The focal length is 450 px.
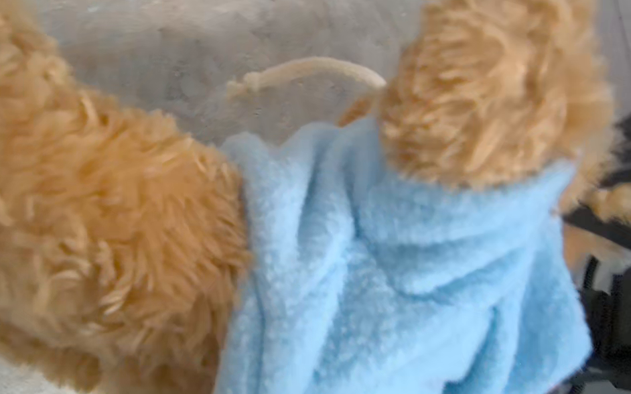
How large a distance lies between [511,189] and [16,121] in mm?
89

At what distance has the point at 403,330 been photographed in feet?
0.298

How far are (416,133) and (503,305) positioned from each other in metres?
0.045

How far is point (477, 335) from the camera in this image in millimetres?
108

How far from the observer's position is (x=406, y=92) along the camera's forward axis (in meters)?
0.090

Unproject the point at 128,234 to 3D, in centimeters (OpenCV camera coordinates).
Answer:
(-3.5, 0.7, 7.9)

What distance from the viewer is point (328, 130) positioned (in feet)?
0.337

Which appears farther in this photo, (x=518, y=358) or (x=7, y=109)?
(x=518, y=358)

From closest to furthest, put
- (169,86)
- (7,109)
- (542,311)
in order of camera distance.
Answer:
(7,109) → (542,311) → (169,86)

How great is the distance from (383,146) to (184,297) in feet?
0.154

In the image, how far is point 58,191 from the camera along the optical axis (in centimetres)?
7.3

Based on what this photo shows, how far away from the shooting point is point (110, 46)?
0.231m

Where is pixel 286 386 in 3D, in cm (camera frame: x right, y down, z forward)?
(-0.6, 3.2, 8.1)

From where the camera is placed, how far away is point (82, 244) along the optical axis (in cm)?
7.4

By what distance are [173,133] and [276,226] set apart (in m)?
0.028

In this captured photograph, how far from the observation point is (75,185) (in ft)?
0.245

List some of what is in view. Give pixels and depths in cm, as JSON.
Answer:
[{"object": "blue hoodie", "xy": [406, 277], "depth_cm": 9.1}]

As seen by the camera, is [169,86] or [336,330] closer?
[336,330]
